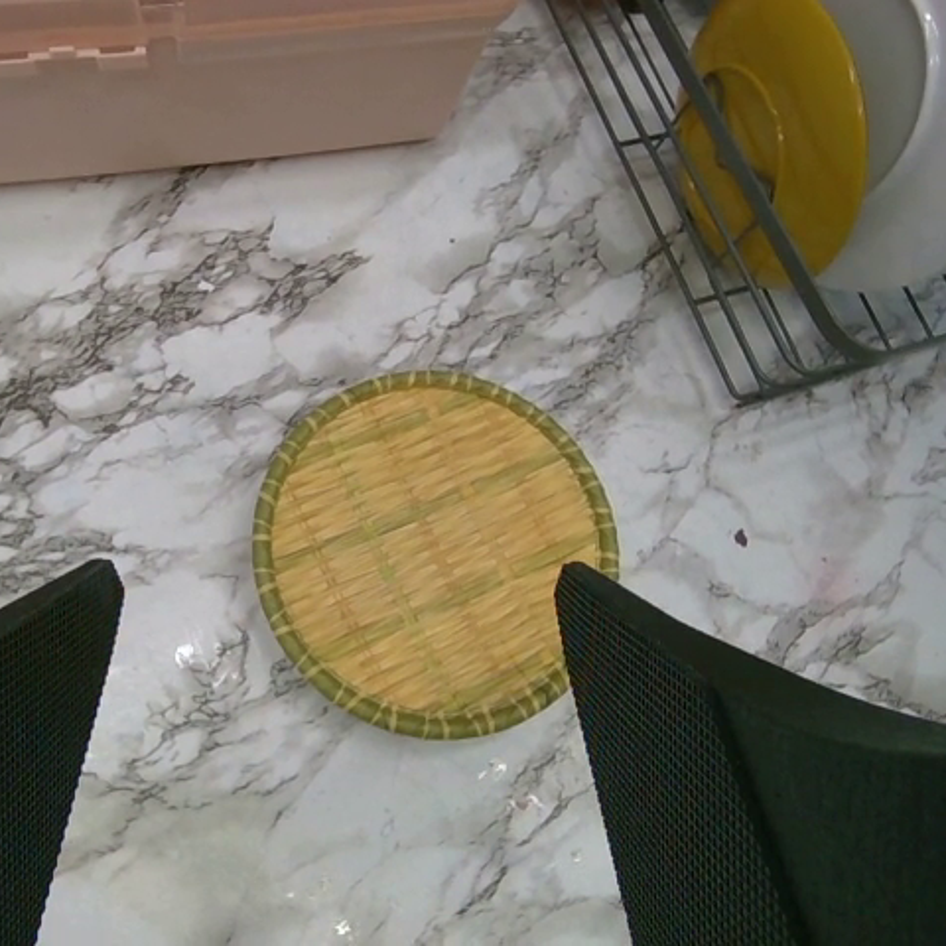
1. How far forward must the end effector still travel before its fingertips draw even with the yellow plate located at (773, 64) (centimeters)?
around 30.9 centimeters
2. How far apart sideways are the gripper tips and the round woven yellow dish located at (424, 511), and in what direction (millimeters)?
34 millimeters to the right
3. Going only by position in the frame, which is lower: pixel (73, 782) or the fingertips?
pixel (73, 782)
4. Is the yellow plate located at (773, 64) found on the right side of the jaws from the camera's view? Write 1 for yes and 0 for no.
1
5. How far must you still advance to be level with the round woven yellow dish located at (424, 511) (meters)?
around 0.155 meters
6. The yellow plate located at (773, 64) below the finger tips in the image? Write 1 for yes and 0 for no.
0
